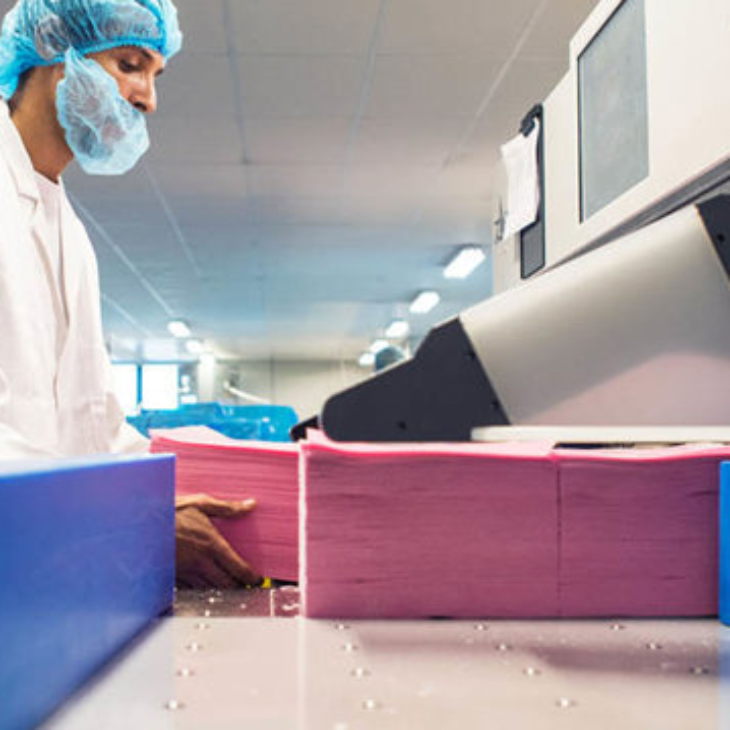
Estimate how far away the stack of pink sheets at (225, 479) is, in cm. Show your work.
Edges: (266, 442), (266, 578)
True span ≈ 18.8 cm
Span in the image = 578 - 442 = 136 px
Focal length ≈ 860 px
Depth = focal length × true span / span in the image = 860 × 18.8 / 136 = 118.9 cm
